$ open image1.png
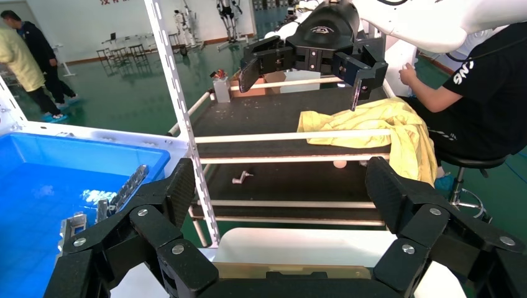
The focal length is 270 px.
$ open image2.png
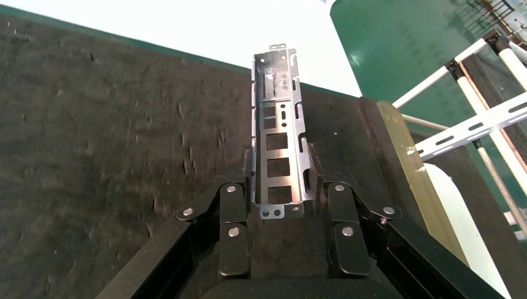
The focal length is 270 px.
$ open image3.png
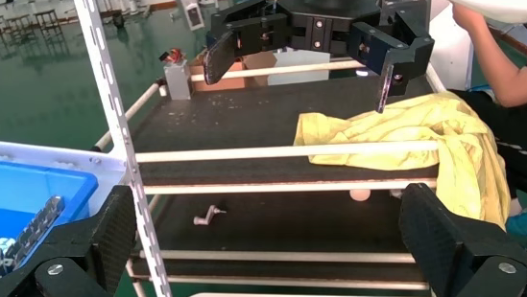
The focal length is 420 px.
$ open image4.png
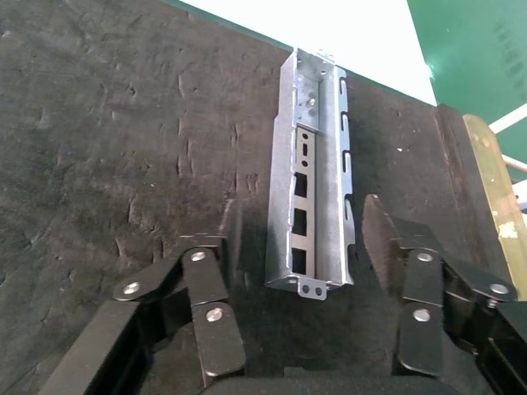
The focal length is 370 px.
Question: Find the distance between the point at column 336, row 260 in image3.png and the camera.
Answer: Its depth is about 53.4 inches.

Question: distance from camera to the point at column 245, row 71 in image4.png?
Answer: Roughly 8.2 inches.

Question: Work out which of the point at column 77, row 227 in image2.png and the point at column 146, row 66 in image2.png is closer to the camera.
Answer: the point at column 77, row 227 in image2.png

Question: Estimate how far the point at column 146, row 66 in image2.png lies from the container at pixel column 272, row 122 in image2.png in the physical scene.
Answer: ~4.0 inches

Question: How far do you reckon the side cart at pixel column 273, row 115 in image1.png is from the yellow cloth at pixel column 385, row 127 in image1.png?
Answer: I get 23.8 inches.

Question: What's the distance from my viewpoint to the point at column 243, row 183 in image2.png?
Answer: The camera is 5.0 inches from the point at column 243, row 183 in image2.png.

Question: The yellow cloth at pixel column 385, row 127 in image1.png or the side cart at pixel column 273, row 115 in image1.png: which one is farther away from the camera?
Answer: The side cart is the farther one.

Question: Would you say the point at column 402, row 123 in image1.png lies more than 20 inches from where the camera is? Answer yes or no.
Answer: yes

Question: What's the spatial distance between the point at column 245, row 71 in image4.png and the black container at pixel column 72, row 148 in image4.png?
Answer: Estimated: 4.0 inches.

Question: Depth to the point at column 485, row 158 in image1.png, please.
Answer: Looks like 46.6 inches.

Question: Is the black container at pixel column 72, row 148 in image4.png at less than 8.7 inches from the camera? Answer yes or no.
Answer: yes

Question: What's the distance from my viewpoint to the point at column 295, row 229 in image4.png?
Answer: I'd estimate 7.0 inches.

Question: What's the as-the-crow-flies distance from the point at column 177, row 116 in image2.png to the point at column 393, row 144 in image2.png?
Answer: Approximately 8.7 inches.

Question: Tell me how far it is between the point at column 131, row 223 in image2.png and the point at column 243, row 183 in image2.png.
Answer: 2.8 inches

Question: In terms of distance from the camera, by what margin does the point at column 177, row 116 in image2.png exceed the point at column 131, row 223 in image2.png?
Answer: The point at column 177, row 116 in image2.png is farther by 1.7 inches.

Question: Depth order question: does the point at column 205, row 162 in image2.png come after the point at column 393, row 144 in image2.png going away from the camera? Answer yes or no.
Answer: no

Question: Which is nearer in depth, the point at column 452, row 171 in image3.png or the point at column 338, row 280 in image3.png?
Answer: It looks like the point at column 452, row 171 in image3.png is nearer.

